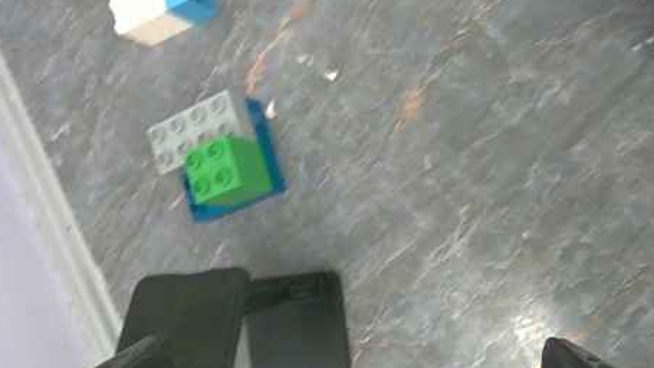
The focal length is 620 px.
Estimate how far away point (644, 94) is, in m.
0.330
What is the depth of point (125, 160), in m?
0.453
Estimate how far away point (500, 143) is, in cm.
35.8
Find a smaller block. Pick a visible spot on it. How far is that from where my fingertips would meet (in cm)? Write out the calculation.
Where the fingertips would meet: at (361, 350), depth ≈ 14.9 cm
Smaller block: at (226, 166), depth ≈ 35.8 cm
Ahead = object depth - fingertip depth = 35.8 - 14.9 = 20.9 cm
Right of the fingertips ≈ -8.0 cm
Down from the fingertips ≈ -8.0 cm
Distance = √(ahead² + right² + down²) = √(20.9² + (-8.0)² + (-8.0)²) = 23.8 cm
